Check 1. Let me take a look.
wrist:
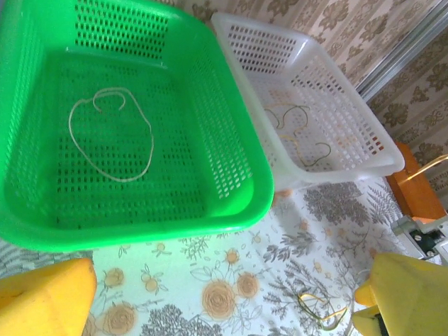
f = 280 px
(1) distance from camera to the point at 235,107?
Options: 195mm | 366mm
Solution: 366mm
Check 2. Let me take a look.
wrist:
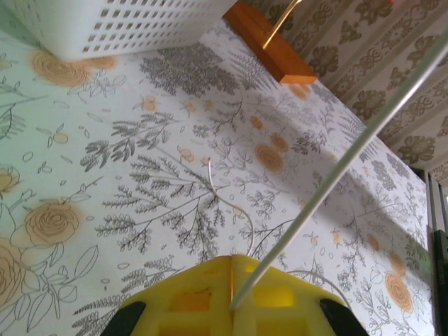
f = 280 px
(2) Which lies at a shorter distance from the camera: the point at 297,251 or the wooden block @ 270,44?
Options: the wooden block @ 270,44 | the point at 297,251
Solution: the point at 297,251
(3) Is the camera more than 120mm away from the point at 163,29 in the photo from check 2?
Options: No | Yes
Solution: Yes
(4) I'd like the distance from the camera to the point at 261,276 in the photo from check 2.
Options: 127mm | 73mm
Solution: 73mm
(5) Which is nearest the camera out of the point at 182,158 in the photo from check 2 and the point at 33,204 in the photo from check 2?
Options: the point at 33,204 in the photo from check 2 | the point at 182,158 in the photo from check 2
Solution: the point at 33,204 in the photo from check 2
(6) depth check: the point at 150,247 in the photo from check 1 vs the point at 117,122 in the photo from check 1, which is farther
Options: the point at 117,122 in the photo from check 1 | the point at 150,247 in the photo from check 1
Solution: the point at 117,122 in the photo from check 1
